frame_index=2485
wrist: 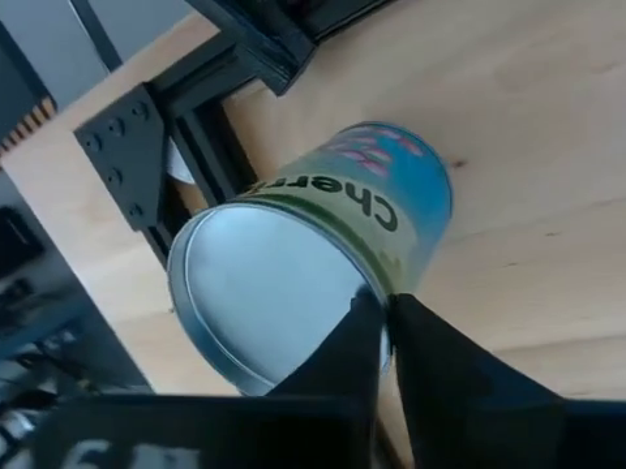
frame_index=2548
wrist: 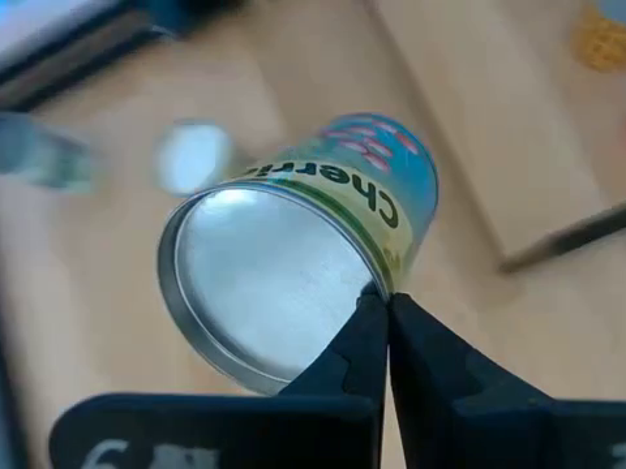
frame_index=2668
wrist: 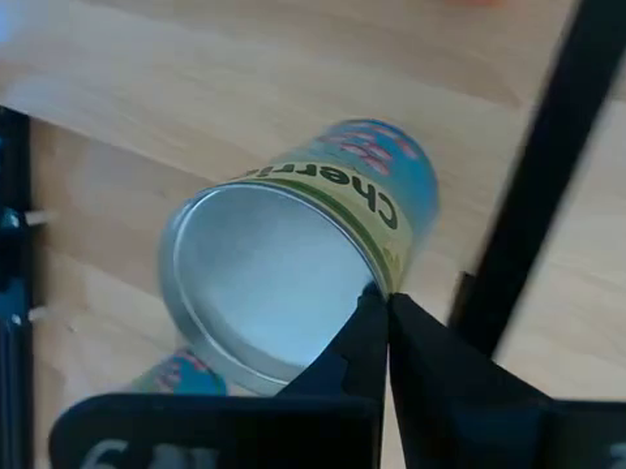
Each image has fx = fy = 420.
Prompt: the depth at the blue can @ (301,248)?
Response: 12.1 centimetres

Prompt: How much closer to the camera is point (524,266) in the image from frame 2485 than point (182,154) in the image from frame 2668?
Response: 11.4 centimetres

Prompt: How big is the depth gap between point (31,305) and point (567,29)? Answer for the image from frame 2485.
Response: 191.2 centimetres

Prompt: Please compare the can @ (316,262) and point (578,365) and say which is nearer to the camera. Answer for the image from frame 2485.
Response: The can @ (316,262)

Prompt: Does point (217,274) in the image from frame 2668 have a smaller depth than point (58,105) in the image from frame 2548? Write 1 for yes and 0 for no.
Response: 1

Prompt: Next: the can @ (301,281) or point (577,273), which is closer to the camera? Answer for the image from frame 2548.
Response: The can @ (301,281)

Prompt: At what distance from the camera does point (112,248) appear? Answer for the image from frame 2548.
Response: 49.5 centimetres

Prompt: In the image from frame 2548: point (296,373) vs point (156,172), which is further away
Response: Point (156,172)

